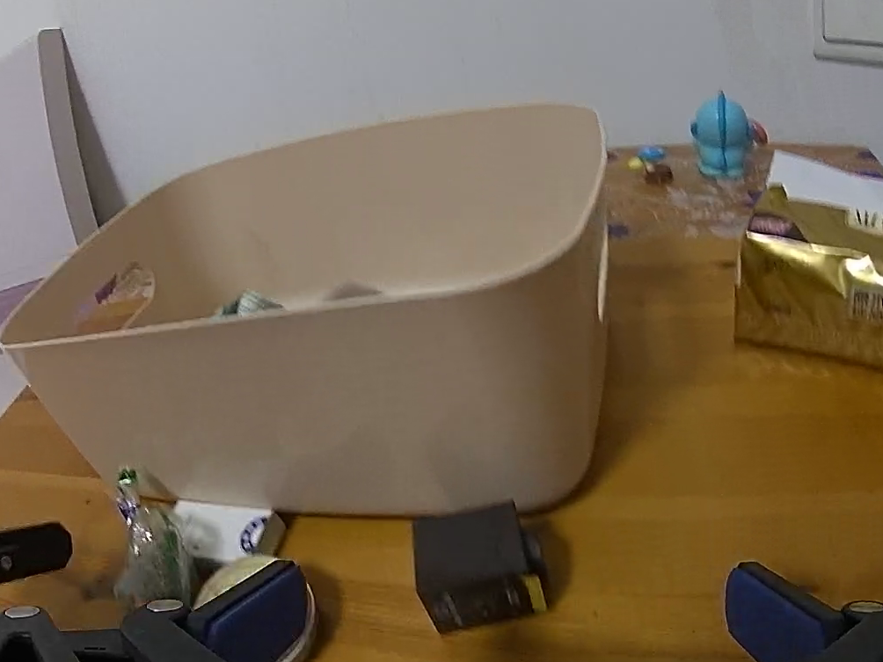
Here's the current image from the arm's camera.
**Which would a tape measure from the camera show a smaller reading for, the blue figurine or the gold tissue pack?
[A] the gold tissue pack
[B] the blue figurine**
[A] the gold tissue pack

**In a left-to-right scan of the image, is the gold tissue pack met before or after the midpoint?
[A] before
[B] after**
[B] after

